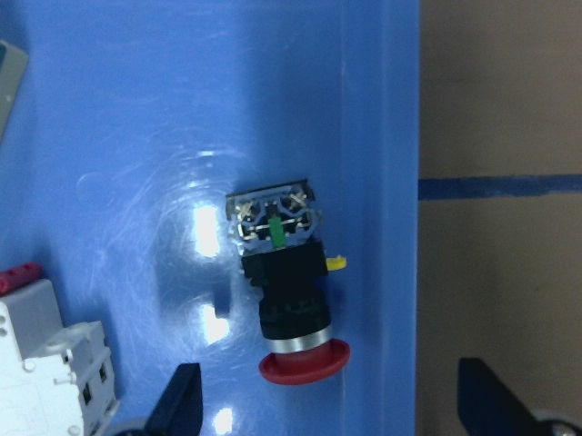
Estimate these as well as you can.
What distance is point (529,418) from the camera at in centimeters? -> 11.0
What's the camera's distance to point (248,227) in centimeters? -> 16.3
Depth estimate for point (206,123), please. [centimeters] -> 17.5
the depth at point (200,303) in centimeters? -> 18.2
If I'm looking through this camera, how far away is point (60,236) in centimeters? -> 17.5
